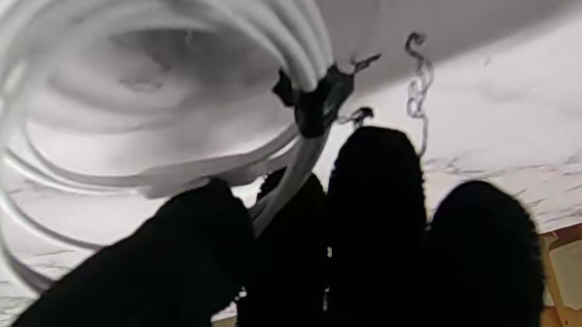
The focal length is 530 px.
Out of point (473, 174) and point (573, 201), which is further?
point (573, 201)

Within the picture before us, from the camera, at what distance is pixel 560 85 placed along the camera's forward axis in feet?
0.480

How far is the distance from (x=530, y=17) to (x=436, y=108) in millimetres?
36

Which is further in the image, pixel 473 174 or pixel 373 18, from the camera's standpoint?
pixel 473 174

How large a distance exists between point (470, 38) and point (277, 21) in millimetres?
45

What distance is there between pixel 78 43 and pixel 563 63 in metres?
0.109

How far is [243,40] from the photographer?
0.092 metres

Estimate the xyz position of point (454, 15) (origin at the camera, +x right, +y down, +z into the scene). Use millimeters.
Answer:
(30, -26, 104)

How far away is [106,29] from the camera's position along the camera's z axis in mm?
80

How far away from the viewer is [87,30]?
0.080m

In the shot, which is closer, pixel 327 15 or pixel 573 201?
pixel 327 15

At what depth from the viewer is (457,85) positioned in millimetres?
132

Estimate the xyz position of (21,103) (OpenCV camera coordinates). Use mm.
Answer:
(-46, -10, 91)

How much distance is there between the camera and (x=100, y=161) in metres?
0.123

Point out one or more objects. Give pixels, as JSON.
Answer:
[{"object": "coiled white cable", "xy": [123, 92]}]

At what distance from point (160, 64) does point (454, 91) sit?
7.5 centimetres

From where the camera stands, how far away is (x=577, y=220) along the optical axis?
0.392 meters

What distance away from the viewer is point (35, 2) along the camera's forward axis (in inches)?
2.87
